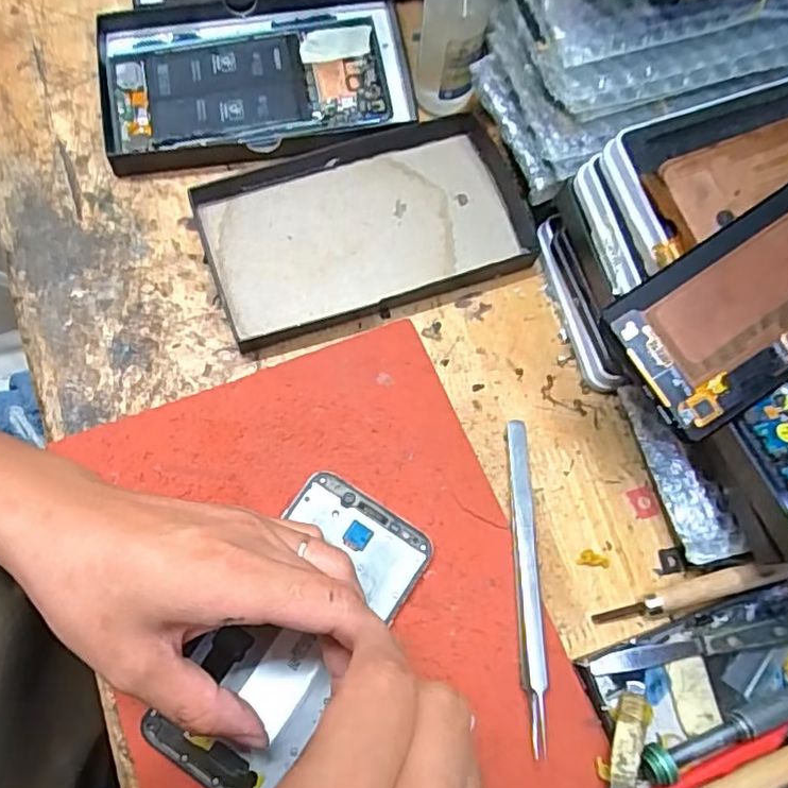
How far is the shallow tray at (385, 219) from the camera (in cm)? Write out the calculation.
Edges: (209, 272), (519, 180)
True size ≈ 17.8 cm
Apparent size = √((519 - 209)² + (272 - 180)²) = 323 px
Focal length ≈ 630 px
Distance from the camera = focal length × true size / apparent size = 630 × 17.8 / 323 = 34.7 cm
